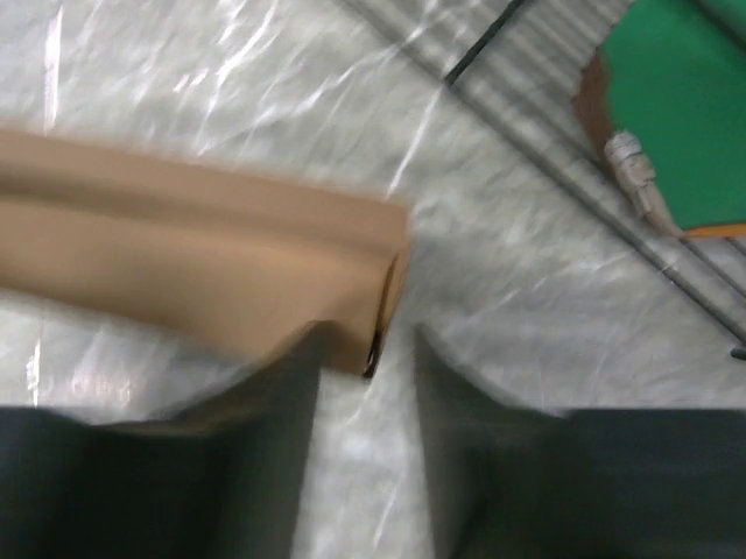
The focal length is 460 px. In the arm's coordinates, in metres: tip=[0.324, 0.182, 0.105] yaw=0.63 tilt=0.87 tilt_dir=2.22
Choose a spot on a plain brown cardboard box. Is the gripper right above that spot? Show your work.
Plain brown cardboard box: pixel (231, 261)
Going straight down, the gripper lands at: (365, 333)
Error right in the picture ≈ -0.039 m
Error up in the picture ≈ 0.023 m
Picture right, in the arm's axes = (cos(yaw), sin(yaw)) = (cos(0.63), sin(0.63)) = (0.808, 0.589)
Picture up, in the arm's axes = (-sin(yaw), cos(yaw)) = (-0.589, 0.808)
Move = error right · picture right + error up · picture up = -0.039 · (0.808, 0.589) + 0.023 · (-0.589, 0.808) = (-0.045, -0.004) m
New position = tip + move = (0.324, 0.182) + (-0.045, -0.004) = (0.279, 0.178) m
Length of the move = √((-0.045)² + (-0.004)²) = 0.045 m
Lined up (within 0.02 m)? 0.045 ≥ 0.02, so no
